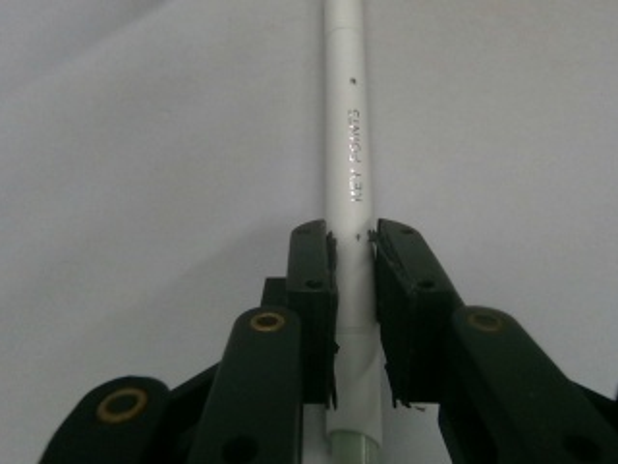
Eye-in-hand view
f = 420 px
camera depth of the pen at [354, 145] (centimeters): 9.8
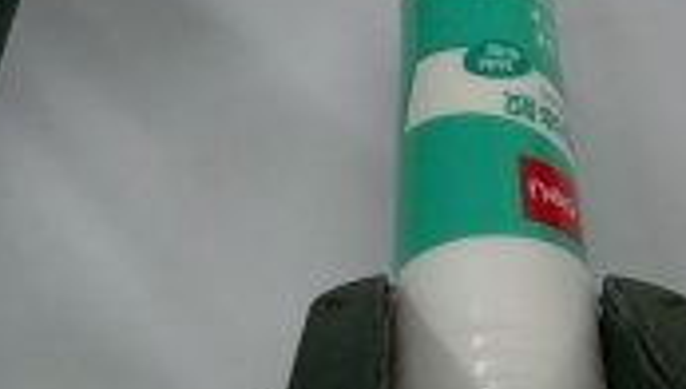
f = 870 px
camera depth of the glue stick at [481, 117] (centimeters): 10.2
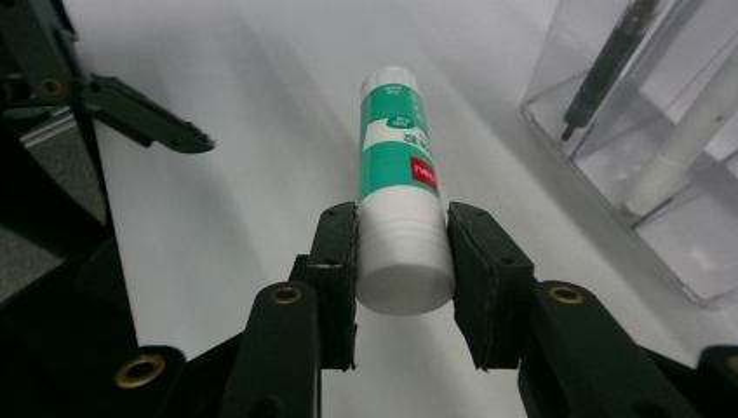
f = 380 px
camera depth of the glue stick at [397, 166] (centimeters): 9.3
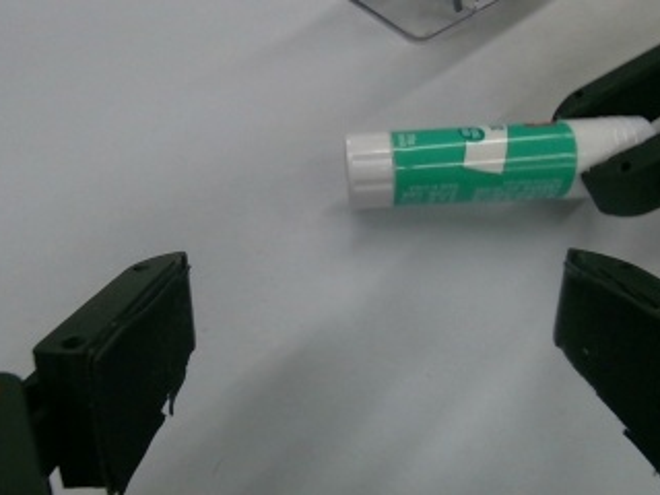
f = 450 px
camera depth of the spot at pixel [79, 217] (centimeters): 16.7
